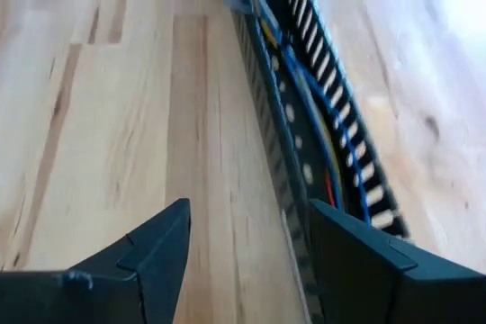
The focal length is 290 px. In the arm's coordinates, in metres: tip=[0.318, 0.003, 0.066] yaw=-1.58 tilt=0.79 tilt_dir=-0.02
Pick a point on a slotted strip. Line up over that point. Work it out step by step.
Slotted strip: pixel (296, 117)
Going straight down, the gripper lands at: (239, 246)
Error right in the image ≈ 0.045 m
Error up in the image ≈ 0.094 m
Image right, in the arm's axes = (cos(yaw), sin(yaw)) = (cos(-1.58), sin(-1.58)) = (-0.009, -1.000)
Image up, in the arm's axes = (-sin(yaw), cos(yaw)) = (1.000, -0.009)
Move = error right × image right + error up × image up = 0.045 × (-0.009, -1.000) + 0.094 × (1.000, -0.009) = (0.094, -0.046) m
Goal = tip + move = (0.318, 0.003) + (0.094, -0.046) = (0.412, -0.043) m
Distance to move = √(0.094² + (-0.046)²) = 0.105 m
Lined up already (within 0.02 m)? 0.105 ≥ 0.02, so no
